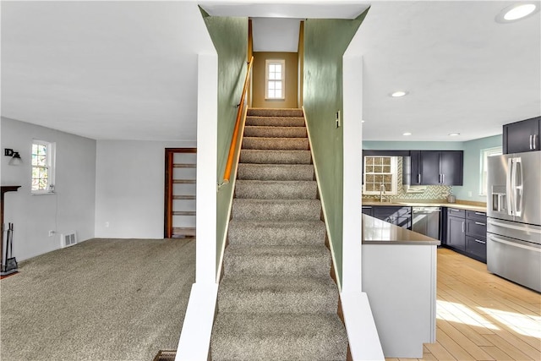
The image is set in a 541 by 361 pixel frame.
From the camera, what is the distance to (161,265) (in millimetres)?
4371

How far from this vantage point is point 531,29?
160cm

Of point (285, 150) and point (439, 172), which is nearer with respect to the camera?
point (285, 150)

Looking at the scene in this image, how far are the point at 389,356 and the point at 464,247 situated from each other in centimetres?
408

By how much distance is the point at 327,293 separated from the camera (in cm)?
217

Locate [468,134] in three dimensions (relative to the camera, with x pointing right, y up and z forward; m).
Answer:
(3.58, 0.84, 5.35)

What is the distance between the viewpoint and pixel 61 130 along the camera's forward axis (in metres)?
5.14

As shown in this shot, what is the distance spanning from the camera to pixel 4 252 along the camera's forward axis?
13.4 ft

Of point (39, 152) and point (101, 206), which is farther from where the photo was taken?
point (101, 206)

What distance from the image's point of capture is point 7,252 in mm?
4090

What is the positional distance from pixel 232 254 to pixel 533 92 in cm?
319

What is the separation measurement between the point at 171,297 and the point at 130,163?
3.98 m

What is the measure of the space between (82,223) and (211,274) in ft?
16.9

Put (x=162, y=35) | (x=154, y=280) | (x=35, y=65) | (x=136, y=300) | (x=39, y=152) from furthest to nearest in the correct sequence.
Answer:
(x=39, y=152) > (x=154, y=280) > (x=136, y=300) > (x=35, y=65) > (x=162, y=35)

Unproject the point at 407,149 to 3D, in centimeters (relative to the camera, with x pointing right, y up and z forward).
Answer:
(297, 68, 646)

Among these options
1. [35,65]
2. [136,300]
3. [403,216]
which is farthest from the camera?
[403,216]

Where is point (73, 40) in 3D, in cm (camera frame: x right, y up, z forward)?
(-117, 83, 175)

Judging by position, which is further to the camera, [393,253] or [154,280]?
[154,280]

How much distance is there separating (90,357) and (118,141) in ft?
16.4

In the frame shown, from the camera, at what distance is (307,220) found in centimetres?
302

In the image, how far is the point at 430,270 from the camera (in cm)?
234

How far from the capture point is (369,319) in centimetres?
189

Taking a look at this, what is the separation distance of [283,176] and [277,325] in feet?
6.16
